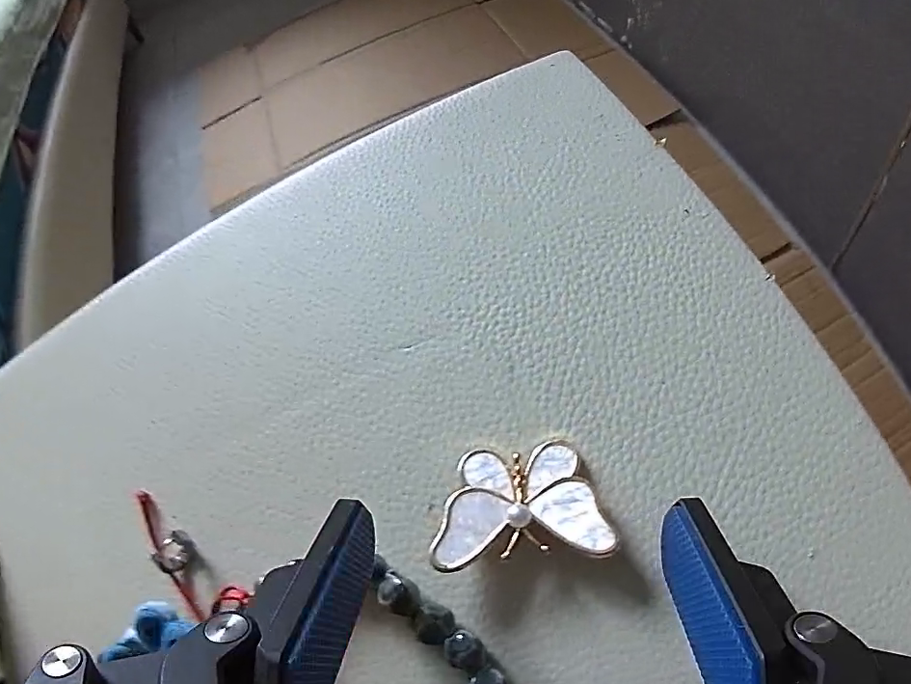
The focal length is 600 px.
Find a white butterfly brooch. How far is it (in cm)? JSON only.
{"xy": [504, 496], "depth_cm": 13.0}
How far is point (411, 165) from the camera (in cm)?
17.9
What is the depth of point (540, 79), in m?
0.19
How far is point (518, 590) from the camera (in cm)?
12.5
